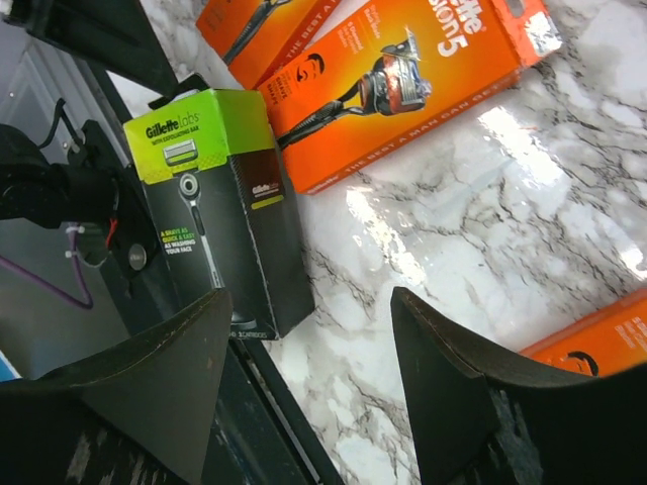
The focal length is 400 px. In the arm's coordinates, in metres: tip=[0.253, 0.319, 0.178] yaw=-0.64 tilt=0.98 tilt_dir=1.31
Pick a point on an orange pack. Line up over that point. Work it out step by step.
Orange pack: pixel (402, 66)
Spot straight below the gripper: (425, 272)
Error right in the image: about -0.004 m
Error up in the image: about 0.141 m
Image right, in the arm's axes = (cos(yaw), sin(yaw)) = (cos(-0.64), sin(-0.64)) = (0.802, -0.597)
Image up, in the arm's axes = (-sin(yaw), cos(yaw)) = (0.597, 0.802)
Move = error right * image right + error up * image up = -0.004 * (0.802, -0.597) + 0.141 * (0.597, 0.802) = (0.081, 0.115) m
Target = tip + move = (0.253, 0.319) + (0.081, 0.115) = (0.334, 0.434) m
Length of the move = sqrt(0.081^2 + 0.115^2) = 0.141 m
Lined up to begin with (within 0.02 m)? 0.141 >= 0.02, so no
